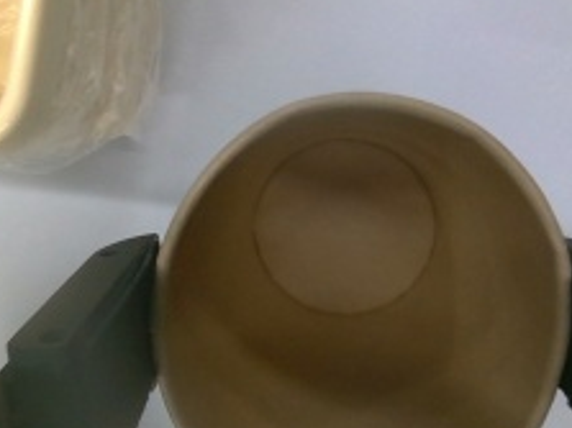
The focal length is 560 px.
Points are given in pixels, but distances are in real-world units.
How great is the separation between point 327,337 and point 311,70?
205mm

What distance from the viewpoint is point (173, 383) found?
87 millimetres

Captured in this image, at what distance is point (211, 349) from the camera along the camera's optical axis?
0.110 metres

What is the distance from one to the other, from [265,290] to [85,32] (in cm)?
12.2

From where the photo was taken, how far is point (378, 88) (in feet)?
1.077

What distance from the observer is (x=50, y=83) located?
19.4 cm

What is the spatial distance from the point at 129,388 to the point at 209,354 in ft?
0.083

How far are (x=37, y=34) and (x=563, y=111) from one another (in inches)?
11.07

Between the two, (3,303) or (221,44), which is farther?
(3,303)

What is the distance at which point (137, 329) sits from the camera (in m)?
0.084

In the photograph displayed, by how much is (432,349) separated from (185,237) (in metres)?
0.073

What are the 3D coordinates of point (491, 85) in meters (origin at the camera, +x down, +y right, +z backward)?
(-0.075, 0.120, -0.325)

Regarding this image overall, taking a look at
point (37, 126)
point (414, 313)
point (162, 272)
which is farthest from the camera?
point (37, 126)

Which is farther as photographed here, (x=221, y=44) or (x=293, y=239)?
(x=221, y=44)

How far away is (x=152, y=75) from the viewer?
282 millimetres

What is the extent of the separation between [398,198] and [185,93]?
0.667 ft

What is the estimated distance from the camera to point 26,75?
184 millimetres

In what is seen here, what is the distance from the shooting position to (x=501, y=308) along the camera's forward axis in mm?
107

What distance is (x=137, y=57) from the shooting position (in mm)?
262

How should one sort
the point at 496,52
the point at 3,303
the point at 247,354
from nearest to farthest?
the point at 247,354 < the point at 496,52 < the point at 3,303

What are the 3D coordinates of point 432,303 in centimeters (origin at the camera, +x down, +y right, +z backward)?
(2.5, 4.0, -15.2)

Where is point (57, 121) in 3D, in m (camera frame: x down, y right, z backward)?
(-0.034, -0.085, -0.210)

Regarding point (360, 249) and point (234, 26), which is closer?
point (360, 249)
